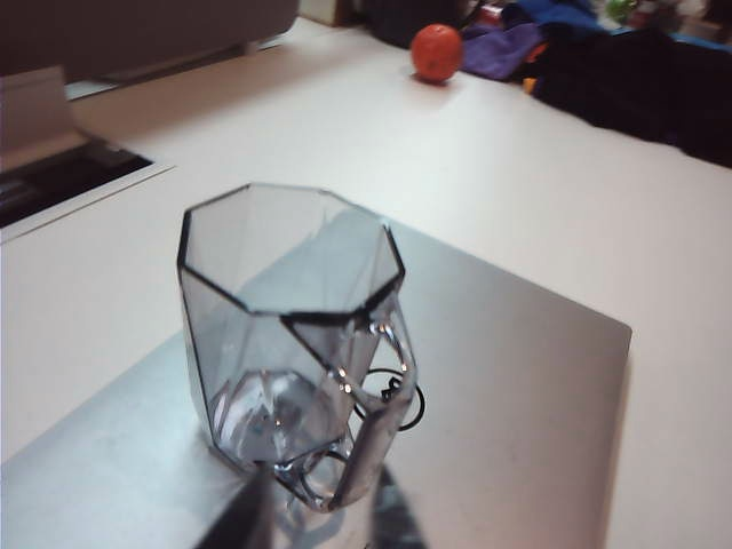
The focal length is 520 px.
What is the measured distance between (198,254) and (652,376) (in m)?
0.313

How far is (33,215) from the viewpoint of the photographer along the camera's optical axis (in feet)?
1.204

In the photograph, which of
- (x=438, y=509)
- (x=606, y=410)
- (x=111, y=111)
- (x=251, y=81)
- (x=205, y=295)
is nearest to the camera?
(x=205, y=295)

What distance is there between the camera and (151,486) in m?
0.214

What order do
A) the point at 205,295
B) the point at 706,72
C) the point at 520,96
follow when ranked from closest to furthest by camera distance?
the point at 205,295, the point at 706,72, the point at 520,96

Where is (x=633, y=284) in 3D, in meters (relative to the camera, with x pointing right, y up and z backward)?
(0.220, -0.007, -0.447)

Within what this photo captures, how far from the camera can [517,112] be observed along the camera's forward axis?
0.754 metres

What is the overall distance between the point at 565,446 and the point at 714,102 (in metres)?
0.656

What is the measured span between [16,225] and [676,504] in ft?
1.452

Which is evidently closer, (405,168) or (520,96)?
(405,168)

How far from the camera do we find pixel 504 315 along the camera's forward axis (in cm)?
34.8

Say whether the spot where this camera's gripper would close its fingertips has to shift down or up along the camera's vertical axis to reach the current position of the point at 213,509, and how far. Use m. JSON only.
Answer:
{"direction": "down", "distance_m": 0.057}

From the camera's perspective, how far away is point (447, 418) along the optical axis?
27.1 cm

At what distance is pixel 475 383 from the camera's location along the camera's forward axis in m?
0.294

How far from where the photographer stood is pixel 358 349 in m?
0.170

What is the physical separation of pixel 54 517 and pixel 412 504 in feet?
0.467

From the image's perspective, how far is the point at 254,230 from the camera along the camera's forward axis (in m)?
0.221

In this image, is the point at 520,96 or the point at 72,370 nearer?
the point at 72,370

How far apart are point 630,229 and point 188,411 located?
0.461 m

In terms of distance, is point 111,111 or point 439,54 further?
point 439,54

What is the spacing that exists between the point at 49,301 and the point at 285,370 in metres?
0.209

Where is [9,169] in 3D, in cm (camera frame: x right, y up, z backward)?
(-28.7, 8.3, -40.8)

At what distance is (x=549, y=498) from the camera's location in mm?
247

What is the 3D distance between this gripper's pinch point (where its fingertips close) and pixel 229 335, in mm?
88

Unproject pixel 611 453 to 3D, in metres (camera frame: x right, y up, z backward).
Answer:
(0.135, -0.102, -0.299)

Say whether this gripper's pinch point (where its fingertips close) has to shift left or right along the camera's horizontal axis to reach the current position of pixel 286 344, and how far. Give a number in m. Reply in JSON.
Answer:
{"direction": "left", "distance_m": 0.019}

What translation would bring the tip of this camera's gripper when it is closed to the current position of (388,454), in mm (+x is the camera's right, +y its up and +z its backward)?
(15, -47, -153)
